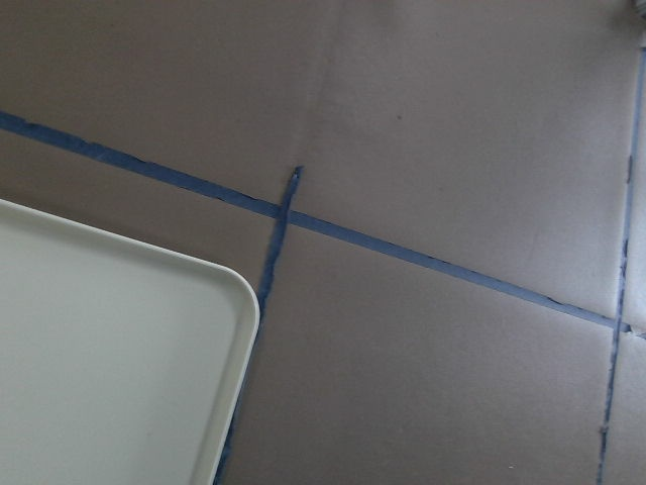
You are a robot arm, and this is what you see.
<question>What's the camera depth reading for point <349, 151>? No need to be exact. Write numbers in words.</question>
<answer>thirty-seven centimetres</answer>
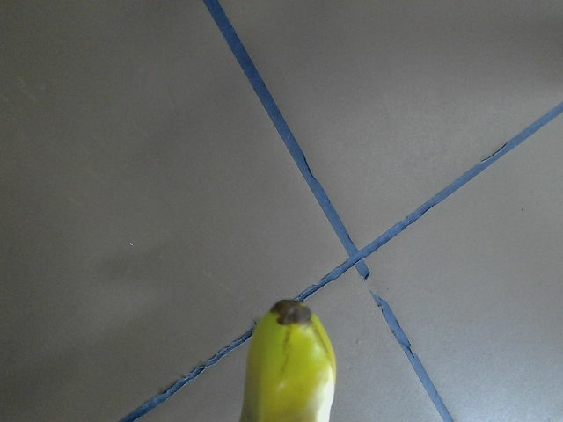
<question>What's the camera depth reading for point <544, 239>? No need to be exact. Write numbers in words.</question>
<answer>forty-six centimetres</answer>
